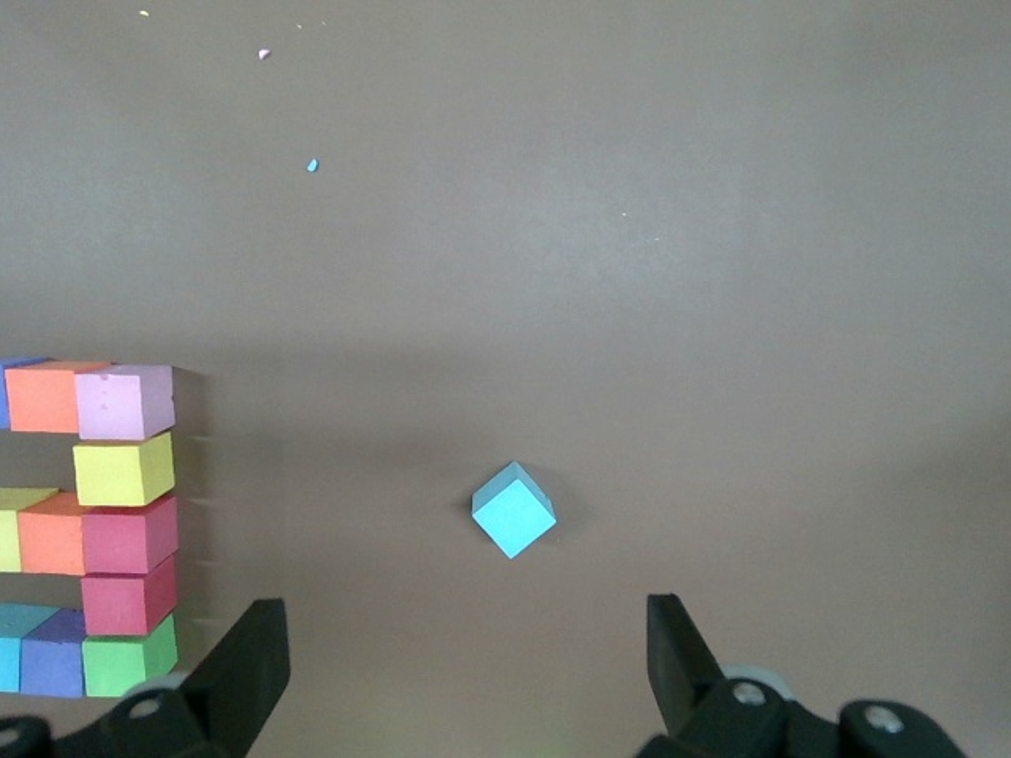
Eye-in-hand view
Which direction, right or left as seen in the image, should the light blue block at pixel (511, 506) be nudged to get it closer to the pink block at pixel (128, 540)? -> left
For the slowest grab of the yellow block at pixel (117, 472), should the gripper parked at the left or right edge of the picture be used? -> right
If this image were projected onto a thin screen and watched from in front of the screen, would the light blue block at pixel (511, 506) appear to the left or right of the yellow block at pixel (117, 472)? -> right
